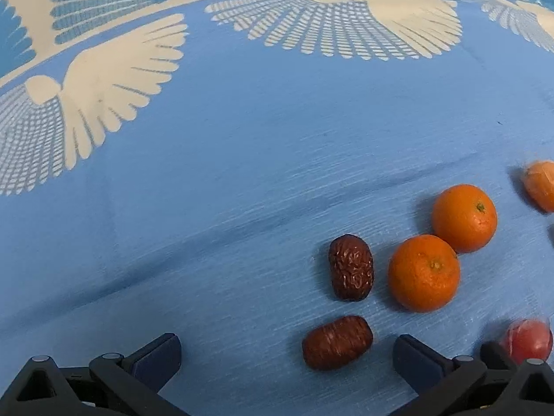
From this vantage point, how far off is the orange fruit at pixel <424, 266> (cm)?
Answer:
about 13.7 cm
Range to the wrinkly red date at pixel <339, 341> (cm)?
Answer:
about 13.7 cm
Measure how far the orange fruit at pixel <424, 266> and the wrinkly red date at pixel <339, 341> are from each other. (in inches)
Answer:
about 2.0 in
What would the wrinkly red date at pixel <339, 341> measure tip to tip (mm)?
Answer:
about 32 mm
